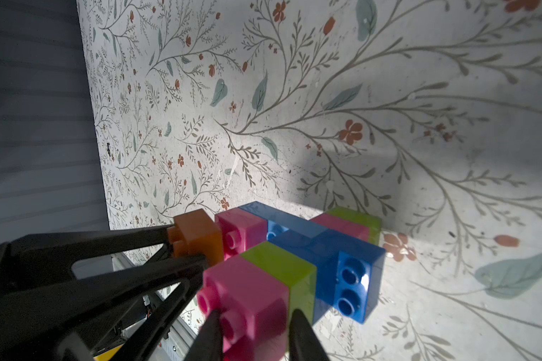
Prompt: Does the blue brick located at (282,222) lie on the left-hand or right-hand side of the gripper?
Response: right

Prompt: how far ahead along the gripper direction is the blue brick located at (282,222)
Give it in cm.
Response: 5.9

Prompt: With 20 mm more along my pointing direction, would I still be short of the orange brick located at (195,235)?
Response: Yes

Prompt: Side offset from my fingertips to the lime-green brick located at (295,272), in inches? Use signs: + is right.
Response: +0.6

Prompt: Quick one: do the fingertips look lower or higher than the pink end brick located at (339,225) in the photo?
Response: Lower

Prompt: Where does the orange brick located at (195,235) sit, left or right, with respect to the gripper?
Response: left

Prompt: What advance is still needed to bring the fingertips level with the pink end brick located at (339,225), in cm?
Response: 6.0

